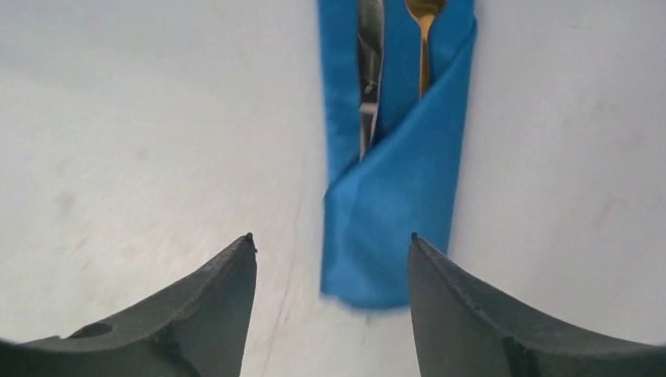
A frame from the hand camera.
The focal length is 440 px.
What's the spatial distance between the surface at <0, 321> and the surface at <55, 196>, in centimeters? They're about 12.8 cm apart.
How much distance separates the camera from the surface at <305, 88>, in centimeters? Looks like 27.5 cm.
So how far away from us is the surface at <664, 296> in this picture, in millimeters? That's 309 mm.
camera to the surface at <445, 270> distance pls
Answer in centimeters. Around 11.1 cm.
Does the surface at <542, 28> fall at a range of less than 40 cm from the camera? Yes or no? Yes
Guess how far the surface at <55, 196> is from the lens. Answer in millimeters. Close to 306 mm.
